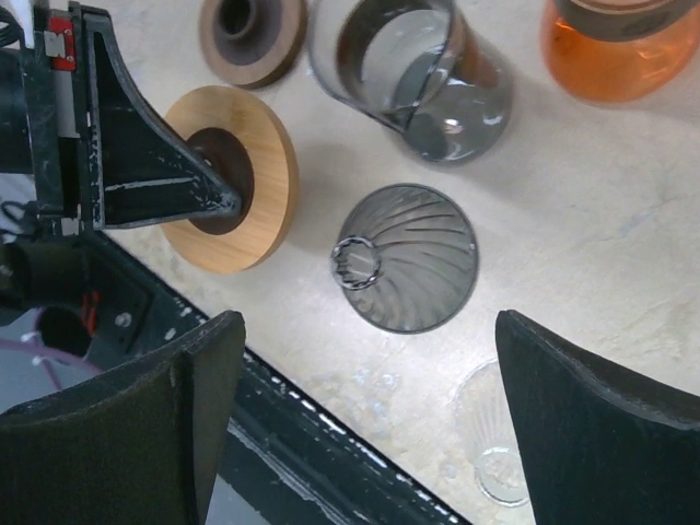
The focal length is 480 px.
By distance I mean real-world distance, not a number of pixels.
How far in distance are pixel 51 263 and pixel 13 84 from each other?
11.20 inches

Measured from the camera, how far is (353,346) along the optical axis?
1.205 ft

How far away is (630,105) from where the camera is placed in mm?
279

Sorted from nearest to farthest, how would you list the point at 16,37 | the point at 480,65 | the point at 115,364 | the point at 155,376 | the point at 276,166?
the point at 155,376 → the point at 16,37 → the point at 480,65 → the point at 276,166 → the point at 115,364

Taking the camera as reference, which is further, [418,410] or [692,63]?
[418,410]

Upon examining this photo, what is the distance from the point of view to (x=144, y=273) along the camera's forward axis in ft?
1.51

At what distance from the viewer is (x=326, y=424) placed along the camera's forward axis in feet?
1.24

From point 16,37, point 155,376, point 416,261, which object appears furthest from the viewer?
point 416,261

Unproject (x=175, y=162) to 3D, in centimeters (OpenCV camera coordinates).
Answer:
(-9.4, -5.4, 26.2)

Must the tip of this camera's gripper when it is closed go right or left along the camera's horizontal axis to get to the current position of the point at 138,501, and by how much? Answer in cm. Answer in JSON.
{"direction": "left", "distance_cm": 4.4}

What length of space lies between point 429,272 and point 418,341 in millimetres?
52

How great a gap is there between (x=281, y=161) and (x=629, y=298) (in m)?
0.23

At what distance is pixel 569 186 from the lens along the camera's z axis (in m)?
0.30

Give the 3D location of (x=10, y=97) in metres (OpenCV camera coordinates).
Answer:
(-0.144, -0.070, 0.209)

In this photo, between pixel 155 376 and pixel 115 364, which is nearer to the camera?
pixel 155 376

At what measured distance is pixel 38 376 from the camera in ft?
1.74

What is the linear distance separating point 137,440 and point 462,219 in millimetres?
273

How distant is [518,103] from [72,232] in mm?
271

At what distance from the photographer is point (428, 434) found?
343 millimetres

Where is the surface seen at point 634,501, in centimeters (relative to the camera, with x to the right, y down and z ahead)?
(4.3, 3.6, 6.9)

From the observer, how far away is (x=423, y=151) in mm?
333

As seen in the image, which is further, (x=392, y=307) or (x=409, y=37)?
(x=392, y=307)

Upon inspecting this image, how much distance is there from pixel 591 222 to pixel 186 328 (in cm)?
34.6

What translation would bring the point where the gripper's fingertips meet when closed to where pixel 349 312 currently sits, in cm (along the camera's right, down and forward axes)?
(-0.6, 2.1, 21.9)

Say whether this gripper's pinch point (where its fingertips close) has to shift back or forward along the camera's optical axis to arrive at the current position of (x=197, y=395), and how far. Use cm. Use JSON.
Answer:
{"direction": "back", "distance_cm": 3.9}

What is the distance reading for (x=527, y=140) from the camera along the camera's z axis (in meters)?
0.31

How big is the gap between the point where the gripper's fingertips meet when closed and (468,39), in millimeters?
153
